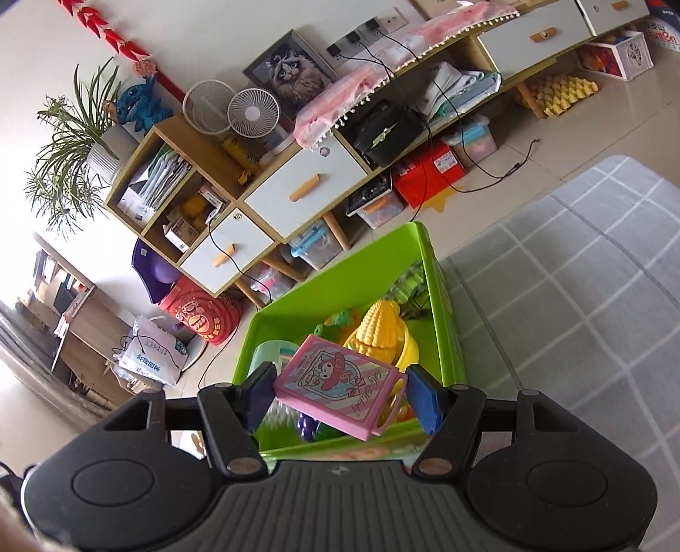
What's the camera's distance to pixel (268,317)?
About 40.6 centimeters.

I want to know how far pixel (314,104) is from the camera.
Roughly 97.5 centimeters.

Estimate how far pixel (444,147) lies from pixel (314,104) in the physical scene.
Estimated: 44.5 centimeters.

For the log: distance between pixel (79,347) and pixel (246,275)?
170.0 centimeters

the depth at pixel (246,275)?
Looks like 113.0 centimeters.

